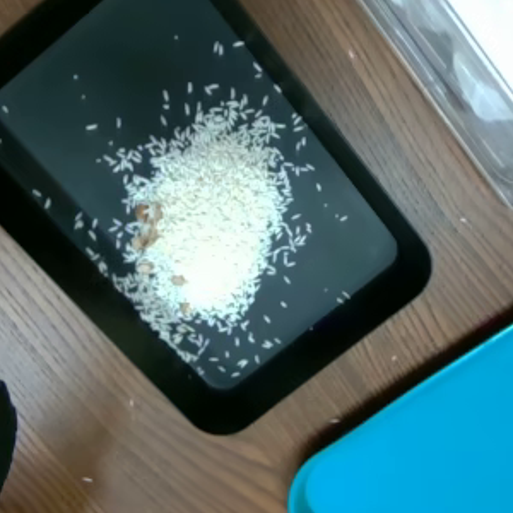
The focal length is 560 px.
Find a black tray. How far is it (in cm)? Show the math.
Pixel: (115, 41)
Edges: (32, 12), (325, 363)
Size in the image = sqrt((325 - 32)**2 + (363 - 12)**2) = 457 px
True size ~ 29.6 cm
Depth = focal length * true size / size in the image = 560 * 29.6 / 457 = 36.3 cm
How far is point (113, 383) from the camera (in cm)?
38.7
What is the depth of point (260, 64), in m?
0.35
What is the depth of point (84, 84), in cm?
34.3
